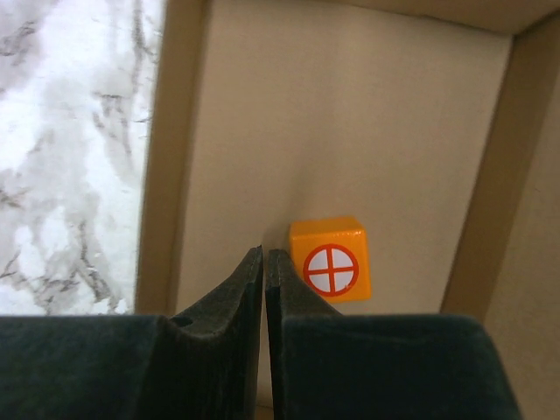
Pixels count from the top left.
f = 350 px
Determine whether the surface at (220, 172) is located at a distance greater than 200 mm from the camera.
No
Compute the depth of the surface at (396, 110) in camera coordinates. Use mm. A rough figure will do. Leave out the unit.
148
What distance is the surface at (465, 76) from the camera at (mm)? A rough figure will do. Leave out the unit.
144
